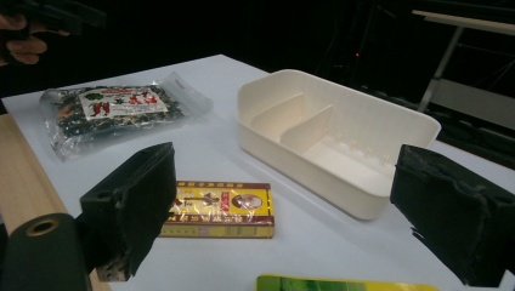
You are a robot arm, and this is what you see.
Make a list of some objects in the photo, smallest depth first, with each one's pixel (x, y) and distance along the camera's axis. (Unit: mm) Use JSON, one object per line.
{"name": "yellow box", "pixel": [199, 209], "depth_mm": 268}
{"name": "clear plastic food package", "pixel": [79, 121], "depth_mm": 373}
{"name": "white plastic storage box", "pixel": [341, 143], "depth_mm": 411}

